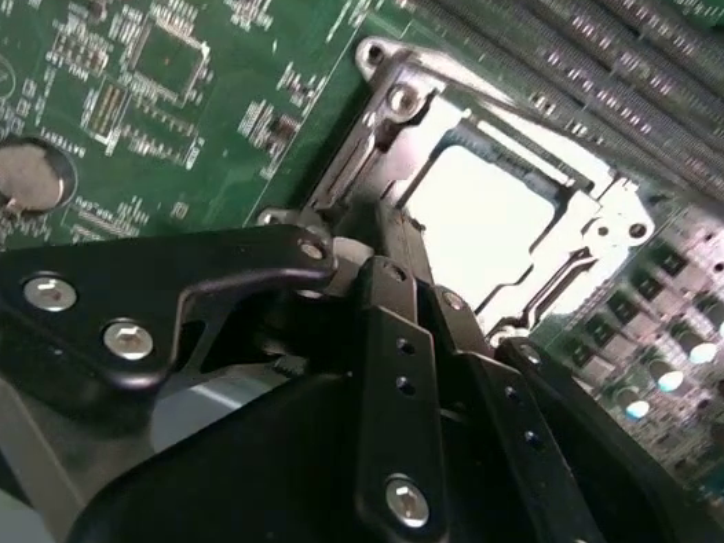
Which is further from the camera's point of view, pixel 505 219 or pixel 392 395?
pixel 505 219

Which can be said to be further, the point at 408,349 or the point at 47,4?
the point at 47,4

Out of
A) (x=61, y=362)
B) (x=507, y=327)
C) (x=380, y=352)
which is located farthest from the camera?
(x=507, y=327)

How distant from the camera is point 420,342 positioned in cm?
9.7

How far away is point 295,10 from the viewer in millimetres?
139

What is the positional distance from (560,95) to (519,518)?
11.6cm

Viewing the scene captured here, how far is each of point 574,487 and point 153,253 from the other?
0.240 feet

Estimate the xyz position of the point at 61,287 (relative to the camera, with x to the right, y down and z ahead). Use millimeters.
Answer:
(-40, 2, 72)

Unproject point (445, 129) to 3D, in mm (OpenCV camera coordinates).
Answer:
(22, -38, 147)

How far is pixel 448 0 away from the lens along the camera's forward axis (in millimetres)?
136

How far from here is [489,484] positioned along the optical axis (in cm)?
8.0

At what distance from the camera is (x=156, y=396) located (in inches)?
2.71

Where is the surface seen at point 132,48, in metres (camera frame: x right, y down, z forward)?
(-0.061, -0.060, 0.143)

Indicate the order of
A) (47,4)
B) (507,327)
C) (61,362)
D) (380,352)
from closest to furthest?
(61,362) → (380,352) → (47,4) → (507,327)

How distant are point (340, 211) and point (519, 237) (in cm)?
5.3

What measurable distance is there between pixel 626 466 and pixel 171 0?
0.481ft

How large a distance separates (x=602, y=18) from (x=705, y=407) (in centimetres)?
14.8

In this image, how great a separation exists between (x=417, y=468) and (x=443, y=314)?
0.054 m

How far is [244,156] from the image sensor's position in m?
0.157

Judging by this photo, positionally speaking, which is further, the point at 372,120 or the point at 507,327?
the point at 507,327

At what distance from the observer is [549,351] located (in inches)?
7.50

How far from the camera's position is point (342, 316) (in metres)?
0.114

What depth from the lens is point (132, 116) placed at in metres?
0.151
